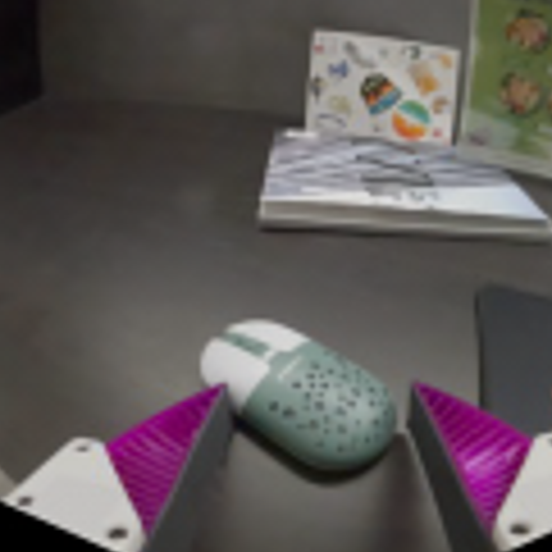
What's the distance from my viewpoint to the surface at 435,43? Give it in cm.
46.8 centimeters
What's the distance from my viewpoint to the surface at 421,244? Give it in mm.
336 millimeters
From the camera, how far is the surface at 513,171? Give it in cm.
47.0 centimeters
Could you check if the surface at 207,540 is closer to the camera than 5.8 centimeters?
No
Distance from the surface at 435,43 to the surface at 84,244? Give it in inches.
20.4 inches
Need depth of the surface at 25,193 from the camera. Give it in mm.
390 millimeters
